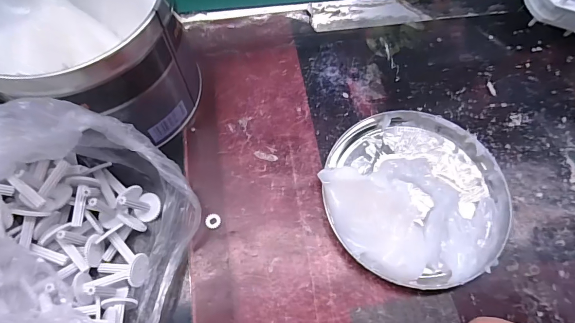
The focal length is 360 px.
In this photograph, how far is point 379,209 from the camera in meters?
0.235

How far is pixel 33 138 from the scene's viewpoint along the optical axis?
0.177 meters

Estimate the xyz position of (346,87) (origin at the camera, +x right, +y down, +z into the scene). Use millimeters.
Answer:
(50, -63, 304)

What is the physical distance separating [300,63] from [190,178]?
5.38 inches

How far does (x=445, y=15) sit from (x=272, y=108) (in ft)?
0.626

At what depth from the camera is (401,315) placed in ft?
0.760

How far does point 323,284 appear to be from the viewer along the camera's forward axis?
0.782 ft

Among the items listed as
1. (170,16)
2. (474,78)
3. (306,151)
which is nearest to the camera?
(170,16)

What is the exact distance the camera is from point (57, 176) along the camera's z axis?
0.736 feet

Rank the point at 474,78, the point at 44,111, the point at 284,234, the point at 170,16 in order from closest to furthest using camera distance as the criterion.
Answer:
1. the point at 44,111
2. the point at 170,16
3. the point at 284,234
4. the point at 474,78

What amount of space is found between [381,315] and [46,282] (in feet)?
0.665

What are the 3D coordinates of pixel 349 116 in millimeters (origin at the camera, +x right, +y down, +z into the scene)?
(50, -37, 293)

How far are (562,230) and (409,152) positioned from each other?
0.387ft

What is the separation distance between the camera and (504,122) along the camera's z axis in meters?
0.293

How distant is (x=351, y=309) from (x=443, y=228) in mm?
85

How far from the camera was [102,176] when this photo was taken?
250mm

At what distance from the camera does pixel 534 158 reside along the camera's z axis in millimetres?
279

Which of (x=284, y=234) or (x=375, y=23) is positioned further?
(x=375, y=23)

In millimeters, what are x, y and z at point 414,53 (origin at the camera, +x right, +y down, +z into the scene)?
(113, -96, 320)

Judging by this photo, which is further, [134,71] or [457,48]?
[457,48]

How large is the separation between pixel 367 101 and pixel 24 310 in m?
0.268

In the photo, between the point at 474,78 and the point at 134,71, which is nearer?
the point at 134,71

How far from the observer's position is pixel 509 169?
27.5 cm
